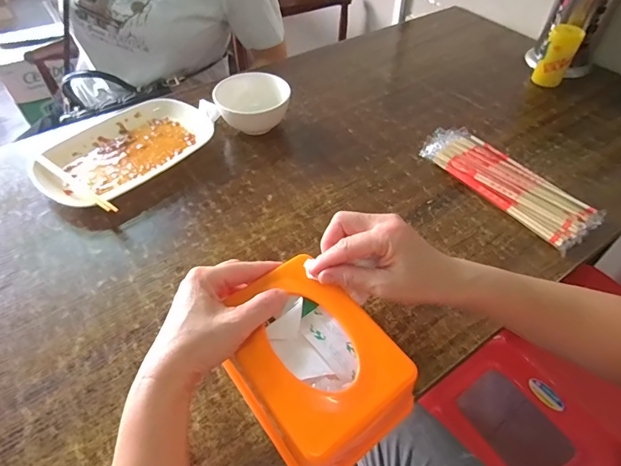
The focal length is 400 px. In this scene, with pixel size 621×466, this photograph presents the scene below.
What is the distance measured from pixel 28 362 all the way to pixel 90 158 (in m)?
0.289

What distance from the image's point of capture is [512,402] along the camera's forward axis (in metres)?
0.983

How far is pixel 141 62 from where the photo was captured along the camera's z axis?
2.526 feet

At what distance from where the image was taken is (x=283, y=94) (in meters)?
0.600

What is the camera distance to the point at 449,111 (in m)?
0.648

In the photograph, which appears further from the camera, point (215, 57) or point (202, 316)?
point (215, 57)

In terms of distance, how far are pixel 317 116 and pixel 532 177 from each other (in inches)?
12.69

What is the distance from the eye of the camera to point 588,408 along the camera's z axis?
593 millimetres

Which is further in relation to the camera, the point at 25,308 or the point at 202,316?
the point at 25,308

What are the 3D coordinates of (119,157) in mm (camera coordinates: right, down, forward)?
(-267, -105, 561)

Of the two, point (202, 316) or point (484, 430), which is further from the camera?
point (484, 430)

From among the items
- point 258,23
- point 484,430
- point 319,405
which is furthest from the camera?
point 484,430

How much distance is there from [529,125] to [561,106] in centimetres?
8.8

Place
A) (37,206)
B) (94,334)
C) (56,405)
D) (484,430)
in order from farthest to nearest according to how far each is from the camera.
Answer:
1. (484,430)
2. (37,206)
3. (94,334)
4. (56,405)

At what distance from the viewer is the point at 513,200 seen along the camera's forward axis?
0.488 m

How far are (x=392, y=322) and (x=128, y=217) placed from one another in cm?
33.6

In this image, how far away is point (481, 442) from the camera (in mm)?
856

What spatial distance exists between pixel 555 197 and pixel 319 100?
1.254 ft

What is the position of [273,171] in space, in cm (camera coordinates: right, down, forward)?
(-5.0, -8.4, 54.7)

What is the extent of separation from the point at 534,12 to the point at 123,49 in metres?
0.902

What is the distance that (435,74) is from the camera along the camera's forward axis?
0.732 metres

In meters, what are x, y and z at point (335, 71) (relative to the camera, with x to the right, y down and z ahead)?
(0.046, -0.297, 0.731)

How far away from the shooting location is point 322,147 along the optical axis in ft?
1.908
